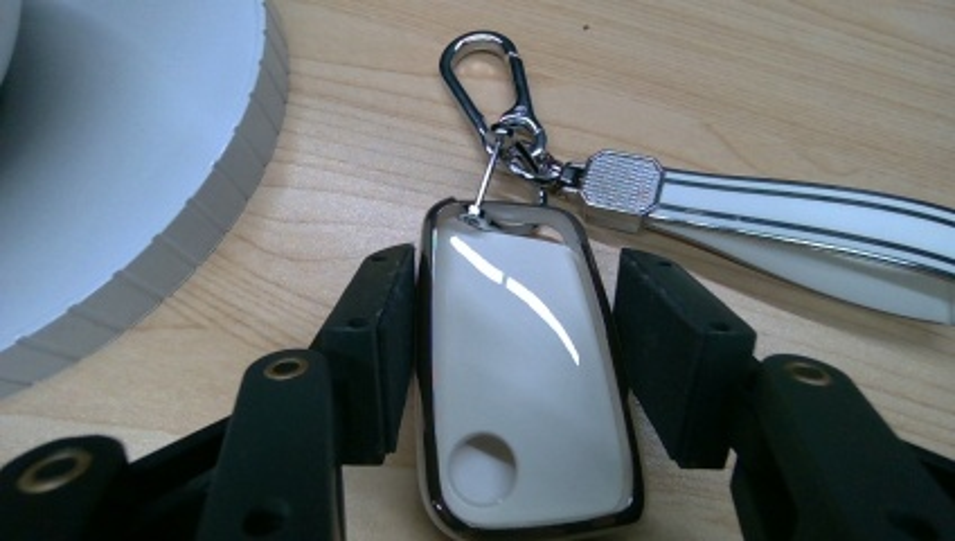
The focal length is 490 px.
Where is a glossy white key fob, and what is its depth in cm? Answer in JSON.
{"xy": [528, 467], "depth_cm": 7.5}
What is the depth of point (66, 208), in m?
0.104
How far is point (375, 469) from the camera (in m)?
0.098
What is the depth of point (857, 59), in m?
0.141
